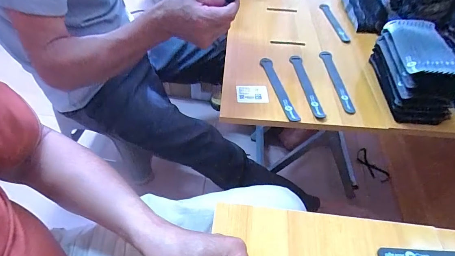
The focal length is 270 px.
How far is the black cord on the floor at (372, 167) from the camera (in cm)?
104.8
